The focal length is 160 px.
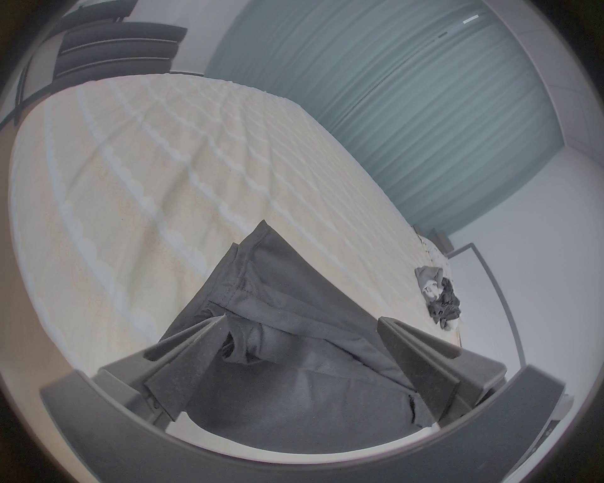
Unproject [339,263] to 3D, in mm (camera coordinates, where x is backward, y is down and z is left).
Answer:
(-299, 42, -72)

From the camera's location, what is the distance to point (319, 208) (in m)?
0.357

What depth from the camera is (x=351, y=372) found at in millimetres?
173

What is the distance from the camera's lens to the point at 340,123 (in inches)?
50.60

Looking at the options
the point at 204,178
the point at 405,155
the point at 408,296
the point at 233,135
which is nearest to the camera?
the point at 204,178

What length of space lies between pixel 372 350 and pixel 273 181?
338mm

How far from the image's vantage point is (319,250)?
0.280m

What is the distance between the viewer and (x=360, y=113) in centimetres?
117.5

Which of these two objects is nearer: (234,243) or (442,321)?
(234,243)

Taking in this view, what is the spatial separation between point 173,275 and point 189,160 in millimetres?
166

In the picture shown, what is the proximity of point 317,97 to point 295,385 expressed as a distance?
1807mm

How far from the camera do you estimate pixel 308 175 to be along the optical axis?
16.09 inches

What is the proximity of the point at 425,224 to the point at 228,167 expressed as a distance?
205.3 cm

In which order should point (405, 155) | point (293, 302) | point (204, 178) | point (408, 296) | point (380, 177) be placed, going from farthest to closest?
point (380, 177), point (405, 155), point (408, 296), point (204, 178), point (293, 302)

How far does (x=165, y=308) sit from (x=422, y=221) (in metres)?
2.111

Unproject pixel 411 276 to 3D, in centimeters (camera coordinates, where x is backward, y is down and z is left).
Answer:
(-58.5, 14.5, -45.0)

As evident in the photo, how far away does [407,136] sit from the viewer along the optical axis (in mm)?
1146

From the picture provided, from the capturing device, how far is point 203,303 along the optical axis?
0.126 m

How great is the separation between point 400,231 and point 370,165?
88.1cm

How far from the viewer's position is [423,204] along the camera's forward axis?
1462 millimetres

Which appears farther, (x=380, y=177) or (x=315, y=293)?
(x=380, y=177)

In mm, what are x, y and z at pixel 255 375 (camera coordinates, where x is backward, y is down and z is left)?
(-114, 116, 39)

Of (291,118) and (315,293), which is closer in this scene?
(315,293)
